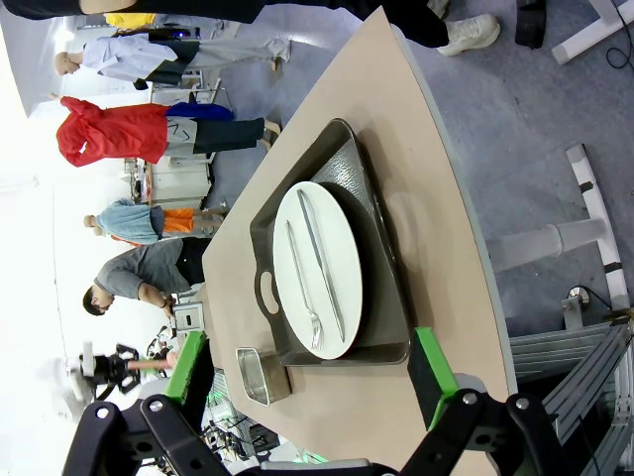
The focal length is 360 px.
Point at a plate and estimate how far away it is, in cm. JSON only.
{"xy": [335, 233], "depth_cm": 45.7}
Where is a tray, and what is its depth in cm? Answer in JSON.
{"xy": [333, 163], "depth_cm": 47.3}
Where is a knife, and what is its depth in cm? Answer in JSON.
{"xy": [304, 202], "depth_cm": 51.9}
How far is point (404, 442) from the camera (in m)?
0.40
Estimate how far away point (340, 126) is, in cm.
41.4
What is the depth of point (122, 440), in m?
0.08
